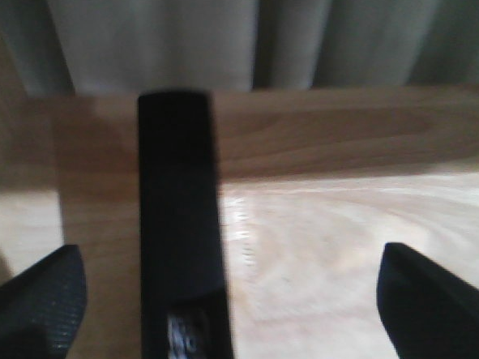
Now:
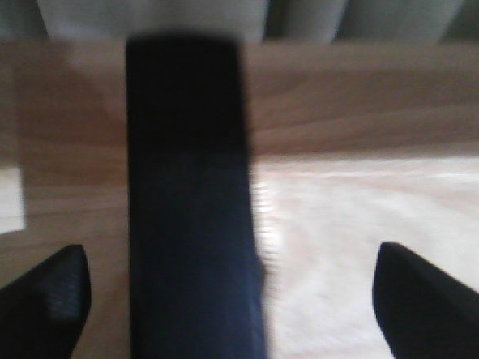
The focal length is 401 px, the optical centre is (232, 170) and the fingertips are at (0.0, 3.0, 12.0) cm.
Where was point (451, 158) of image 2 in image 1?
[396, 176]
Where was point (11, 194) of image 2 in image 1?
[52, 211]
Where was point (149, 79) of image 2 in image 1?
[154, 120]
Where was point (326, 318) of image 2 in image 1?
[288, 296]
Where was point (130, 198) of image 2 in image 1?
[140, 210]
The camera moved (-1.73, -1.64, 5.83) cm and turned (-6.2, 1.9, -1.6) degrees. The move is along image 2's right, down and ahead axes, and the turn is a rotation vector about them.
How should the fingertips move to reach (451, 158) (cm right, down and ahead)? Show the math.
In image 1: (396, 176)
Lens distortion: small
Corrected for the turn = (396, 176) rotated by (6.2, -1.9, 1.6) degrees = (382, 137)
Shift in x = 382 - 451 = -69 px
Pixels from centre = 382 - 232 = 150 px
Depth = (focal length * move right - pixels from centre * move ahead) / shift = (401 * (-1.73) - 150 * 5.83) / (-69) = (-693.73 - 874.5) / (-69) = -1568.23 / (-69) = 22.7 cm
Right of the camera = (x - centre x) * depth / focal length = (451 - 232) * 22.7 / 401 = 12.4 cm
Down from the camera = (y - centre y) * depth / focal length = (158 - 170) * 22.7 / 401 = -0.7 cm
From the fingertips = (right, down, depth) - fingertips = (12.4, -0.7, 22.7) - (0.0, 3.0, 12.0) = (12.4, -3.7, 10.7) cm
Would closing now pinch that exact spot? no
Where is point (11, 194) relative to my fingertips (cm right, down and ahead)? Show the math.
In image 1: (52, 211)
Lens distortion: small
Corrected for the turn = (52, 211) rotated by (6.2, -1.9, 1.6) degrees = (36, 162)
Shift in y = 162 - 194 = -32 px
Pixels from centre = 162 - 170 = -8 px
Depth = (focal length * move down - pixels from centre * move ahead) / shift = (401 * (-1.64) - (-8) * 5.83) / (-32) = (-657.64 - (-46.64)) / (-32) = -611 / (-32) = 19.1 cm
Right of the camera = (x - centre x) * depth / focal length = (11 - 232) * 19.1 / 401 = -10.5 cm
Down from the camera = (y - centre y) * depth / focal length = (194 - 170) * 19.1 / 401 = 1.1 cm
From the fingertips = (right, down, depth) - fingertips = (-10.5, 1.1, 19.1) - (0.0, 3.0, 12.0) = (-10.5, -1.9, 7.1) cm
Would closing now pinch that exact spot? no
